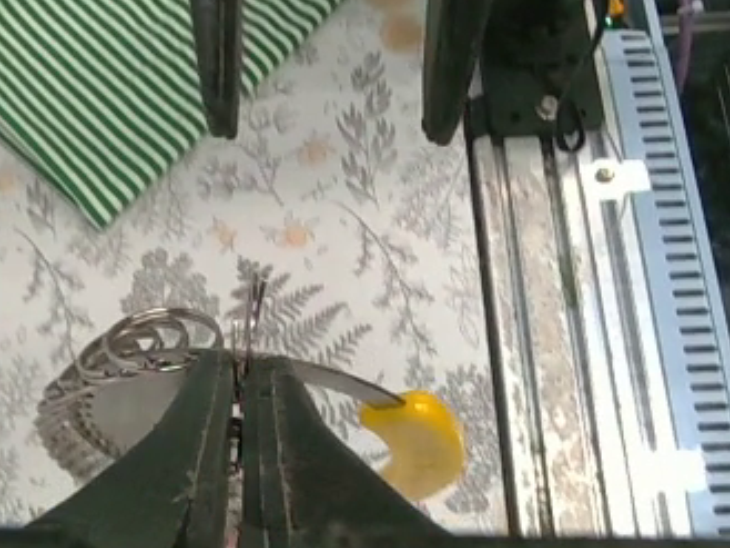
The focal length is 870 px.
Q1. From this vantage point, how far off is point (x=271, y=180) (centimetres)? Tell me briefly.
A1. From where the picture was taken, point (x=271, y=180) is about 54.1 cm away.

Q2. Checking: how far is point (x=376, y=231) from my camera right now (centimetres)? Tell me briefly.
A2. Along the camera's viewing axis, point (x=376, y=231) is 53.2 cm out.

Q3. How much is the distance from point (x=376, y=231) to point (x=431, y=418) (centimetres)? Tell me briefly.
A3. Point (x=376, y=231) and point (x=431, y=418) sit about 33.3 cm from each other.

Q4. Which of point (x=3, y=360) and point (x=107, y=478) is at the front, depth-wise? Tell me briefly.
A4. Of point (x=107, y=478) and point (x=3, y=360), the one nearer the lens is point (x=107, y=478).

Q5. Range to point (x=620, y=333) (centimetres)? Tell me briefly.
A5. The camera sees point (x=620, y=333) at a depth of 51.5 cm.

